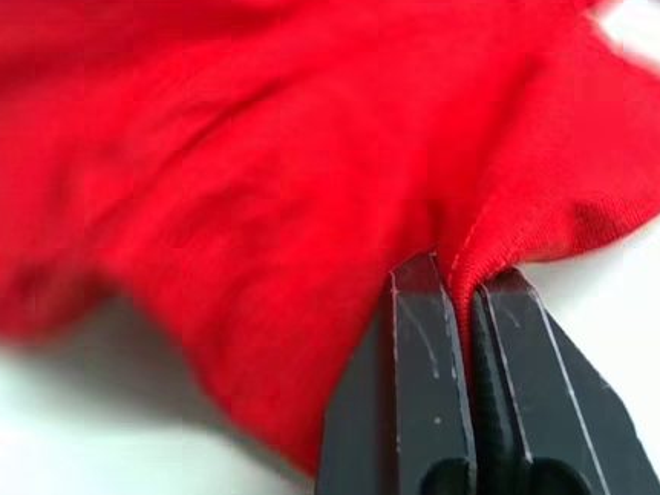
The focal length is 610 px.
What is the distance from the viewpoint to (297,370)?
8.9cm

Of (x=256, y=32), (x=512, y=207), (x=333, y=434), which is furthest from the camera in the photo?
(x=256, y=32)

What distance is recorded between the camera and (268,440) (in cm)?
9.0

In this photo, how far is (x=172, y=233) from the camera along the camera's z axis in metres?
0.10

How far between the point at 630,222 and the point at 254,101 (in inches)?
2.85

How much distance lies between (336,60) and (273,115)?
23 millimetres

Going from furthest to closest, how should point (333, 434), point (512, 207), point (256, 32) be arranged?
point (256, 32)
point (512, 207)
point (333, 434)

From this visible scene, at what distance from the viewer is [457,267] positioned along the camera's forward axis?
0.08 m

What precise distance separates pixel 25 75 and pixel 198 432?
0.243 feet

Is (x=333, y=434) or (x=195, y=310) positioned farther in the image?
(x=195, y=310)

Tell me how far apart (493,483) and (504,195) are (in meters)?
0.04

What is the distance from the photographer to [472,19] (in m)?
0.13

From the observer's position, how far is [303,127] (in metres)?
0.11

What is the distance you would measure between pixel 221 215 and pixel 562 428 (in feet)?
0.21

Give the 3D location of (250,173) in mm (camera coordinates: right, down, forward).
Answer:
(-14, -13, 107)

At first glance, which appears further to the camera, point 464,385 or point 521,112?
point 521,112

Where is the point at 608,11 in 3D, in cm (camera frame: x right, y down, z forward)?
(7.2, -6.1, 14.8)

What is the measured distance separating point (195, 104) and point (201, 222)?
27 mm

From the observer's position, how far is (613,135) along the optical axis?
101 mm

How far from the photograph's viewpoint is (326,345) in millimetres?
90

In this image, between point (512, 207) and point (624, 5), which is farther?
point (624, 5)

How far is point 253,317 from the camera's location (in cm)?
9.3

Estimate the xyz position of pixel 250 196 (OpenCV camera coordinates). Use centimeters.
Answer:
(-1.3, -0.9, 10.5)
